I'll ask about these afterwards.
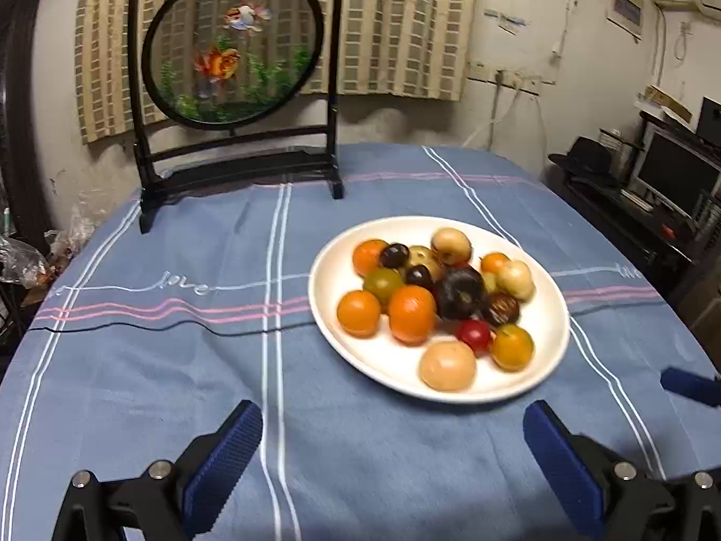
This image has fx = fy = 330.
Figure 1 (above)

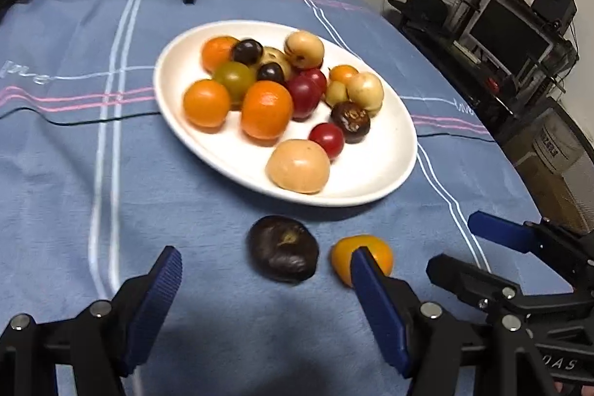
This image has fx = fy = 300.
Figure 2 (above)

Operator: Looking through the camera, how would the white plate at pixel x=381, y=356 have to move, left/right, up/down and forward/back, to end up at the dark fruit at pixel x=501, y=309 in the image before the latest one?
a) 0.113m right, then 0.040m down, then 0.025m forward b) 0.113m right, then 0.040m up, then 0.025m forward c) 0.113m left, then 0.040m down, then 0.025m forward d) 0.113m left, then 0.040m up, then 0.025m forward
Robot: b
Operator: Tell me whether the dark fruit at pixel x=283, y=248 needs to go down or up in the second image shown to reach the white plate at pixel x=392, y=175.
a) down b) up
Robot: b
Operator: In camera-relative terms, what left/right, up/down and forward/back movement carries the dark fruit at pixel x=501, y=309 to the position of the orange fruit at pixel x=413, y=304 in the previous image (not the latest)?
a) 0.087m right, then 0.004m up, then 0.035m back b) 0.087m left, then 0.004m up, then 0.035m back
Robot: b
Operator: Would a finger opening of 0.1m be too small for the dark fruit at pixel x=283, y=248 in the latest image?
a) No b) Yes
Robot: a
